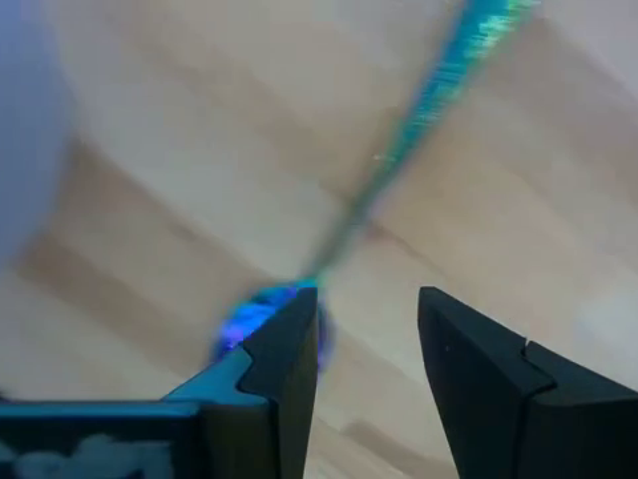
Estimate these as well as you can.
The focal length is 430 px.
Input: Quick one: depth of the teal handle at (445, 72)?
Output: About 14.2 cm.
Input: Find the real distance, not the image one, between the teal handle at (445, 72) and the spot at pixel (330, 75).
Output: About 3.9 cm.
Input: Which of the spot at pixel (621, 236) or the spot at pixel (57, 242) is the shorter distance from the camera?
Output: The spot at pixel (621, 236).
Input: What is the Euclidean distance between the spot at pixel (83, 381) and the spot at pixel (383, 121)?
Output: About 18.4 cm.
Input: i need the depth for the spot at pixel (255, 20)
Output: About 14.7 cm.
